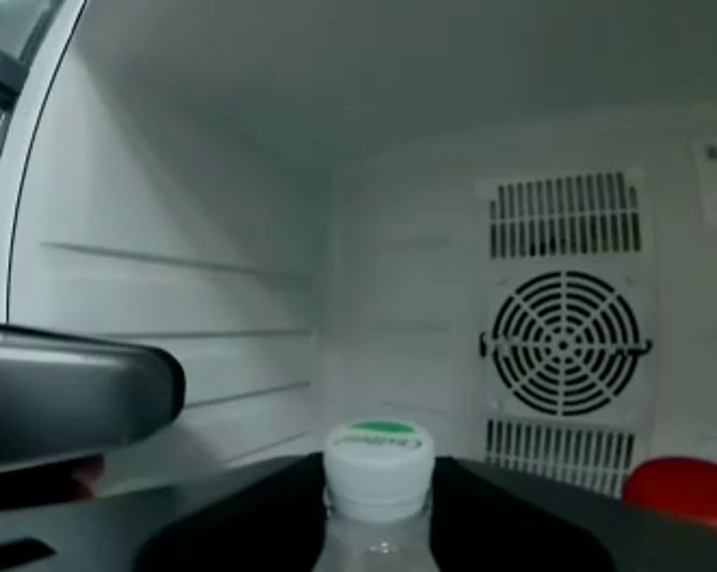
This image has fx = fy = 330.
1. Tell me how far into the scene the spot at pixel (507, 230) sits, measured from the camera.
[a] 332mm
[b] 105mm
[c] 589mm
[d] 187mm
[d]
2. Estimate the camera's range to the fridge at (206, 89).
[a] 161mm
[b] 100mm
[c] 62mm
[a]
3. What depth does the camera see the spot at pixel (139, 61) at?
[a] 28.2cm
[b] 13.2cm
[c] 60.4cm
[b]
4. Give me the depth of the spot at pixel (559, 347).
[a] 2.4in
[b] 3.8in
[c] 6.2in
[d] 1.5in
[c]
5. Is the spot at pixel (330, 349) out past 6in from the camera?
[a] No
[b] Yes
[b]
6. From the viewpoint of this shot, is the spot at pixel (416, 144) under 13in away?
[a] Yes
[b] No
[a]
